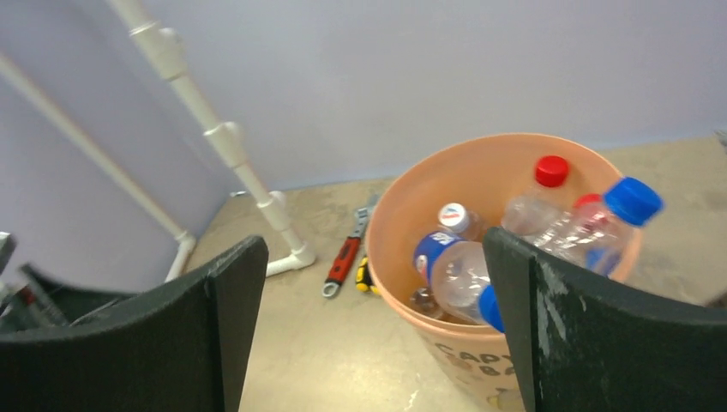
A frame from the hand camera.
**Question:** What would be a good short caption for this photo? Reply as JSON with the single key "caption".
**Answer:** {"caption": "A robot gripper over an orange tub of plastic bottles, with hand tools on the table behind"}

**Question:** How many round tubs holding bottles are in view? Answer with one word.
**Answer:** One

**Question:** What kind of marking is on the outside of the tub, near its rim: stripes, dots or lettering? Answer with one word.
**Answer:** Lettering

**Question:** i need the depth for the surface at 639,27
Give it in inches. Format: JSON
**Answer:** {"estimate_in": 21.6}

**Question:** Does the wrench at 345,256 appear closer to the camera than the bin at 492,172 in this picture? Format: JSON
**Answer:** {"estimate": false}

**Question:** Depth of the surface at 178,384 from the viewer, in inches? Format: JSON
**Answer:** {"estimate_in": 3.3}

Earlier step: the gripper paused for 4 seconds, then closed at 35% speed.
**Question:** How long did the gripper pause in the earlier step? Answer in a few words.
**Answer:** 4 seconds

